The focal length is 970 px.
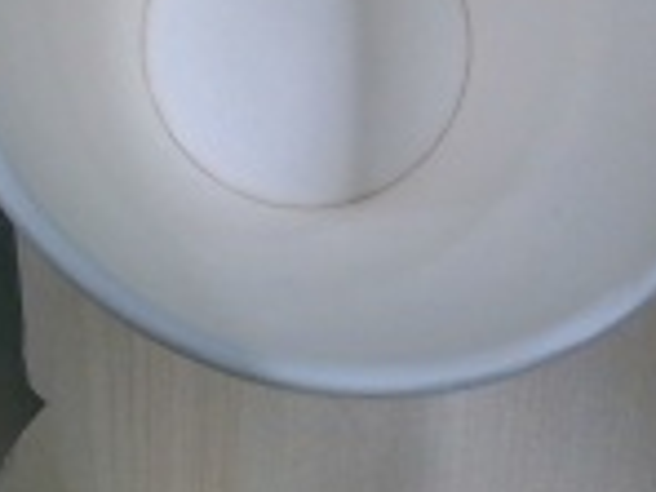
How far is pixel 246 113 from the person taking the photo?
0.167 m

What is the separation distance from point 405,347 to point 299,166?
86 millimetres

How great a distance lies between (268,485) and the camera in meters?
0.173

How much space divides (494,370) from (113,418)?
10.4 cm

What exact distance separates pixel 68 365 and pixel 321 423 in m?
0.046

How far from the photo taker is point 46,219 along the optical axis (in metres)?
0.078

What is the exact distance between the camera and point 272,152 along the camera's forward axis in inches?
6.62

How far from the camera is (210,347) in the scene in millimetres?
80

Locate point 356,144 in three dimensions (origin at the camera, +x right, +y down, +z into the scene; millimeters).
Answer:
(5, -18, 170)

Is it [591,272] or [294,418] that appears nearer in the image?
[591,272]

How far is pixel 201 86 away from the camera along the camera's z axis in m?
0.166

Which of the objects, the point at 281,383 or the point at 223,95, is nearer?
the point at 281,383

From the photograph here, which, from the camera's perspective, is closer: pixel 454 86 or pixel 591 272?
pixel 591 272

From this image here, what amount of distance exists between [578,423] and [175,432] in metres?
0.073

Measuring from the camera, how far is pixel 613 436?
17.8cm

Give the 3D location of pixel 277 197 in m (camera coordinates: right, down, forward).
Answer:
(-0.009, -0.009, 0.169)

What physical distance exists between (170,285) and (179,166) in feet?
0.235

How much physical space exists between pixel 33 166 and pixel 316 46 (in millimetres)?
92

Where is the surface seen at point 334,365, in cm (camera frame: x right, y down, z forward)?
(0.1, 1.0, 8.2)

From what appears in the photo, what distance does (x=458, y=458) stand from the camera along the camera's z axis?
0.176 meters

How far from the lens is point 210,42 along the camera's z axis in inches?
6.51
